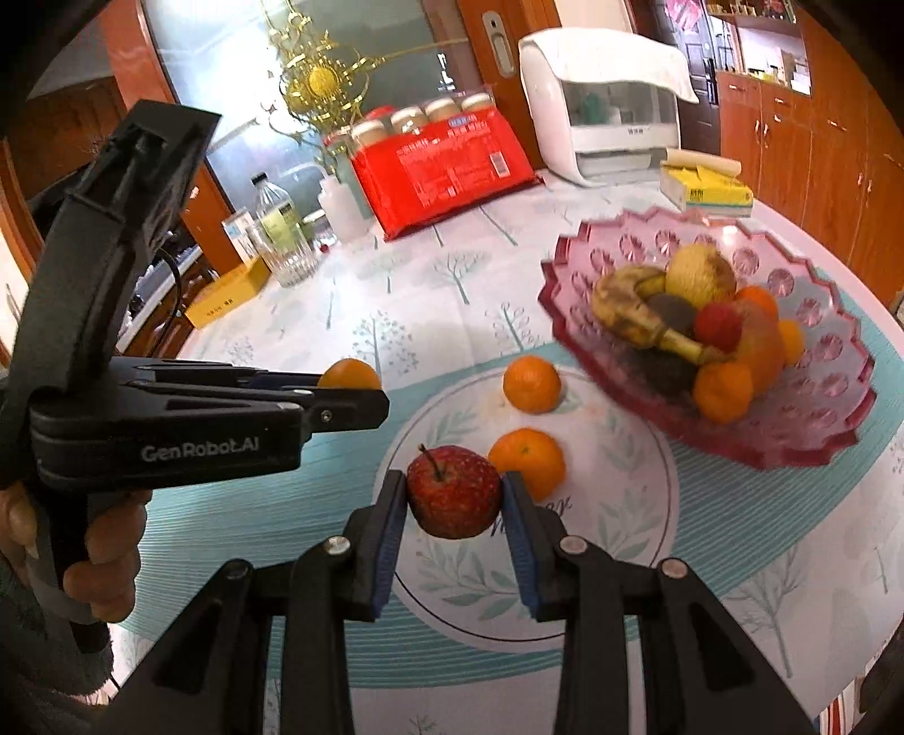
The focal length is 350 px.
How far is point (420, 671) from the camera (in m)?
0.149
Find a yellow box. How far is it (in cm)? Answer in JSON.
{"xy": [707, 187], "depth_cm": 33.3}
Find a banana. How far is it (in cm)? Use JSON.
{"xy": [633, 311], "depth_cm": 18.1}
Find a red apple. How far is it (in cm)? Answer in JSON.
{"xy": [453, 492], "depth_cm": 11.0}
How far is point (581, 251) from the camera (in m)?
0.261
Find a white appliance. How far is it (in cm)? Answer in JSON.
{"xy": [599, 113], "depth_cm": 38.5}
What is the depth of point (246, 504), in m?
0.258
